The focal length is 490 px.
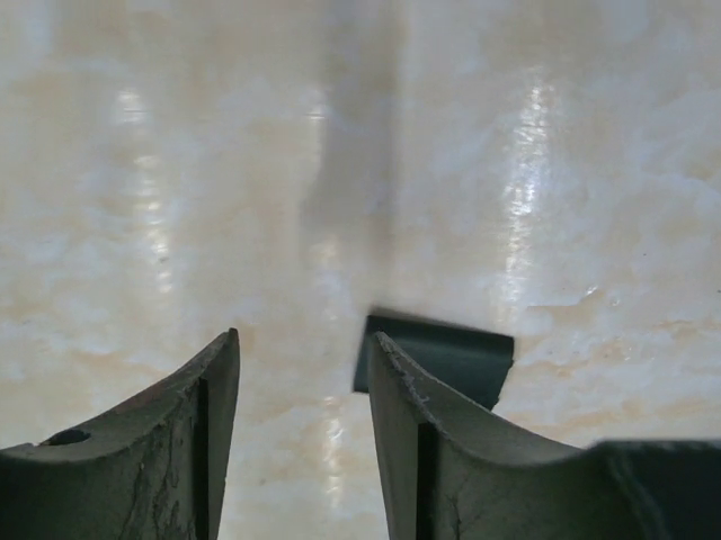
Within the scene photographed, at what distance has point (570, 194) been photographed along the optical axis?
0.596 ft

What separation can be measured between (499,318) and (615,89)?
9.2 cm

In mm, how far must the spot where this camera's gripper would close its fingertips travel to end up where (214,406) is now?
46

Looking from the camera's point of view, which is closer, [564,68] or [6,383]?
[564,68]

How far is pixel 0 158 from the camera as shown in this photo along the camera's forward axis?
19.3cm

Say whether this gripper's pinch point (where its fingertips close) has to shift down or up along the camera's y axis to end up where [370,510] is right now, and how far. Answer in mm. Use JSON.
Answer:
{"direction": "down", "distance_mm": 107}

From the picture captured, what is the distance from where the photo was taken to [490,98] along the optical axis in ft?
0.559

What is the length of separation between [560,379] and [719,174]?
95 mm

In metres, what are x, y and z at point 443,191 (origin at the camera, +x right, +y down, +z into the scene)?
(0.030, -0.029, 0.185)

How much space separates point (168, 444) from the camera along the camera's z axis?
7.2 cm

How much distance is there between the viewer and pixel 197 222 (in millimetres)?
198

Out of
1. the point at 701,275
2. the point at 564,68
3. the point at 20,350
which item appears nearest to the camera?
the point at 564,68

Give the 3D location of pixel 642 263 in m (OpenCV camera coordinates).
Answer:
(0.104, -0.002, 0.190)

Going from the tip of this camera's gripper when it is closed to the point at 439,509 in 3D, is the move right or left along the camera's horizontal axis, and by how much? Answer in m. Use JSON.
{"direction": "right", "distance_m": 0.029}

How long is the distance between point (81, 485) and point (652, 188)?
0.192 meters

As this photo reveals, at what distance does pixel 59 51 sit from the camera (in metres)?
0.174

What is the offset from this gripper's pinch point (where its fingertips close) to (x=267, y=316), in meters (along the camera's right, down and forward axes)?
(-0.024, -0.001, 0.067)

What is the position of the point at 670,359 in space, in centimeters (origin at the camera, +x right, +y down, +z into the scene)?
(12.4, 3.6, 20.6)

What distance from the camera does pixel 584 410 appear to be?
22.0 cm

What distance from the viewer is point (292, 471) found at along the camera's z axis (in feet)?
0.829

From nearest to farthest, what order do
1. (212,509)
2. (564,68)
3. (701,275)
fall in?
1. (212,509)
2. (564,68)
3. (701,275)

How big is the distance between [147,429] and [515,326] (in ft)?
0.538

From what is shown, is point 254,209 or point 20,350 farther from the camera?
point 20,350

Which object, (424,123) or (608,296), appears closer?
(424,123)

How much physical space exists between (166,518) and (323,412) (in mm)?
167

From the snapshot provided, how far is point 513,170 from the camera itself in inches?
7.09

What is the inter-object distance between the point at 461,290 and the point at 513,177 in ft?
0.160
